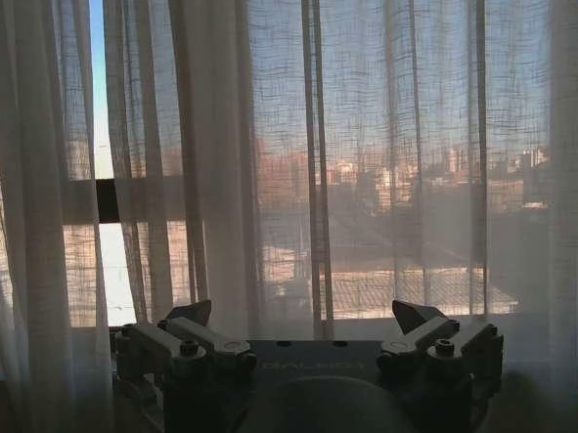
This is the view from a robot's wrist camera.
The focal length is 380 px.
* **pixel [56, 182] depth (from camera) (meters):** 0.875
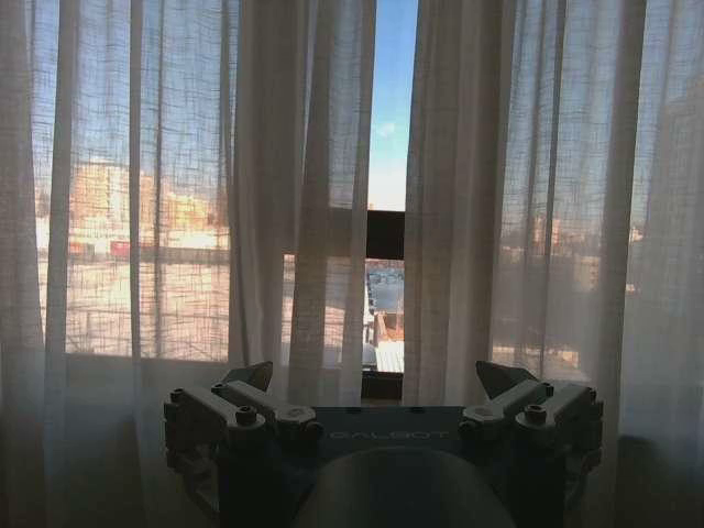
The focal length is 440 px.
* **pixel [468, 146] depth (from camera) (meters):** 0.981
